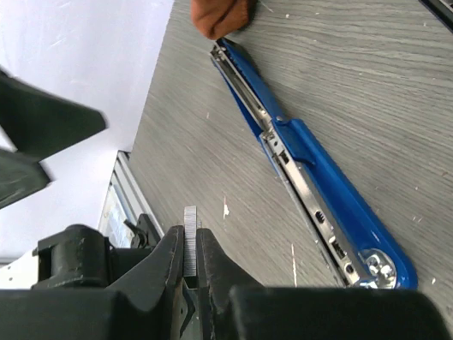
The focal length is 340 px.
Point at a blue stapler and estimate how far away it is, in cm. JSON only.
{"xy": [358, 247], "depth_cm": 19.4}
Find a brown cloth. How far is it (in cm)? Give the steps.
Location: (221, 7)
Edge pixels: (192, 12), (250, 12)
Apparent size = 250 - 192 = 58 px
Physical size ~ 5.8 cm
Distance = focal length * physical size / apparent size = 340 * 5.8 / 58 = 34.0 cm
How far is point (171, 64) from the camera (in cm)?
50.6
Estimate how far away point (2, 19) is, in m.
0.498
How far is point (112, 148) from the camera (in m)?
0.682
